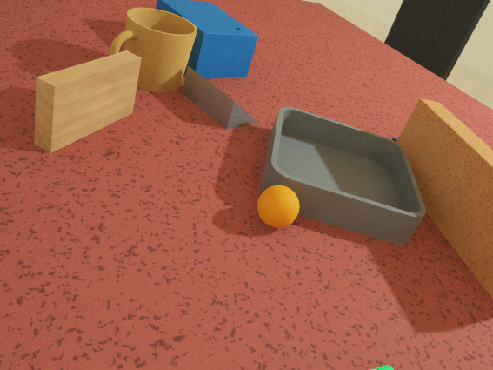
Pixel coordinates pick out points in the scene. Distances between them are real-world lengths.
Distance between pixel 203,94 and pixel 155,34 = 91 mm
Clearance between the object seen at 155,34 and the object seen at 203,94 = 6 mm
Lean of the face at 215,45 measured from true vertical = 0 degrees
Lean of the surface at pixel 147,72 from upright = 5 degrees
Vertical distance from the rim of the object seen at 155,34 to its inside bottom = 77 mm
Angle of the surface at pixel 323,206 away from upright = 0 degrees
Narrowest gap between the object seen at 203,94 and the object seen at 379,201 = 25 mm
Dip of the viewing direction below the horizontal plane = 35 degrees
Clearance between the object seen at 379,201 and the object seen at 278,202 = 4 mm
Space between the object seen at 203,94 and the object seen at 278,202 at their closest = 146 mm
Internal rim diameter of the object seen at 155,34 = 80 mm
